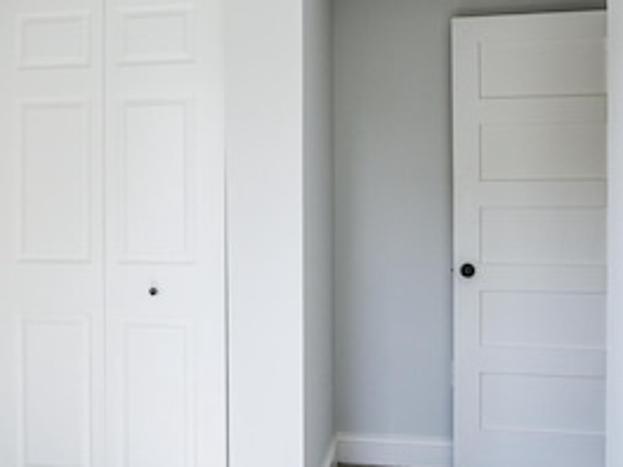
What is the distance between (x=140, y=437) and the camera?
278 centimetres

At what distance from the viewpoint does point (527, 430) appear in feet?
11.4

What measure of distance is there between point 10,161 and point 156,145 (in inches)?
24.3

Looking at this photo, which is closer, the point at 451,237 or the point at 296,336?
the point at 296,336

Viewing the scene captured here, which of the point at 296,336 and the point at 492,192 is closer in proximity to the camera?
the point at 296,336

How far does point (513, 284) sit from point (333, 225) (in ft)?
2.98

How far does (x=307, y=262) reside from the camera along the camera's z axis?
2743mm

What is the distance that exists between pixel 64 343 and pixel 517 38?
2.45 metres

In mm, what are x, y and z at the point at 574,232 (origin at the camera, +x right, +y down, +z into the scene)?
(1219, -11, 3421)

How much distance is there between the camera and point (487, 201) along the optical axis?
346 cm

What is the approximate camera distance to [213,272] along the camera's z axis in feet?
8.89

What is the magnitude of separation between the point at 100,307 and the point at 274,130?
99cm

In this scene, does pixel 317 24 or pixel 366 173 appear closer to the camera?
pixel 317 24

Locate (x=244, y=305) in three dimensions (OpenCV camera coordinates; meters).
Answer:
(-0.26, 0.27, 2.65)

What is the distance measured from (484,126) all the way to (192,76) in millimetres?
1496

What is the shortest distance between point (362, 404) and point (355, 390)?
0.08 meters

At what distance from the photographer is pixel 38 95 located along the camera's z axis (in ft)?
9.02

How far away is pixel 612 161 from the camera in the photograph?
2495 millimetres

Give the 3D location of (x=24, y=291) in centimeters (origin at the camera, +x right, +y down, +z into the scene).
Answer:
(-116, 23, 280)

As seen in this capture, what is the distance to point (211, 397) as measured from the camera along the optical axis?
273 cm

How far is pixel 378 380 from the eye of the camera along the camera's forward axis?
12.1ft
